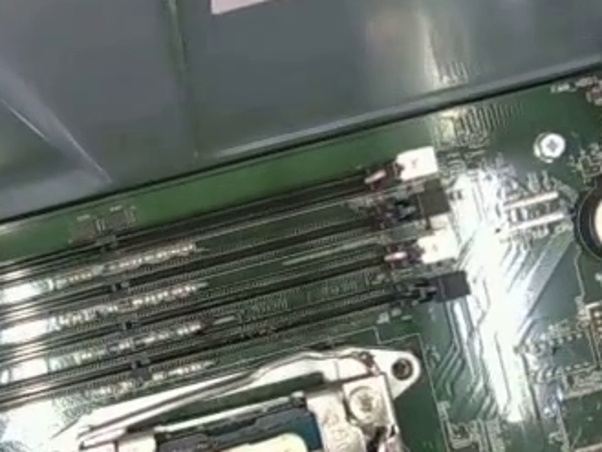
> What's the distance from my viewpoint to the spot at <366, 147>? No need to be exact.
195 millimeters
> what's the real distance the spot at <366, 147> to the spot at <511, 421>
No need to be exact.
83 millimeters
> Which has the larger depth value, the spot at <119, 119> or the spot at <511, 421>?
the spot at <511, 421>
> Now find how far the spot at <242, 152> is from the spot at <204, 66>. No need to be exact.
74 millimeters
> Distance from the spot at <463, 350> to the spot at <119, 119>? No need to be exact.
115 millimeters
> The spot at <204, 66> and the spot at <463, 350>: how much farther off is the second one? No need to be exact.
87 millimeters
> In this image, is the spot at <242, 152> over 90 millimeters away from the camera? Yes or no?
yes
